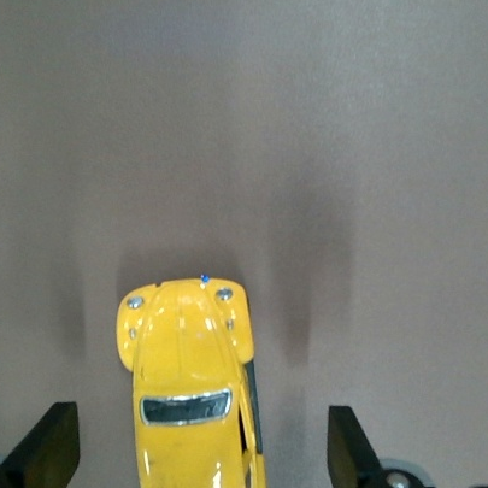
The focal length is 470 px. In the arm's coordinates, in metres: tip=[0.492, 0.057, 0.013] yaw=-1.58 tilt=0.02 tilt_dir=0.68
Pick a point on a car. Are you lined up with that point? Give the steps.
Car: pixel (194, 422)
Where the gripper would land: (207, 418)
Gap right in the image: about -0.002 m
Gap up in the image: about 0.008 m
Image right, in the arm's axes = (cos(yaw), sin(yaw)) = (cos(-1.58), sin(-1.58)) = (-0.009, -1.000)
Image up, in the arm's axes = (-sin(yaw), cos(yaw)) = (1.000, -0.009)
Move = gap right * image right + gap up * image up = -0.002 * (-0.009, -1.000) + 0.008 * (1.000, -0.009) = (0.008, 0.002) m
New position = tip + move = (0.492, 0.057) + (0.008, 0.002) = (0.500, 0.059) m
Length of the move = sqrt(0.008^2 + 0.002^2) = 0.008 m
Lined up (within 0.02 m)? 0.008 < 0.02, so yes
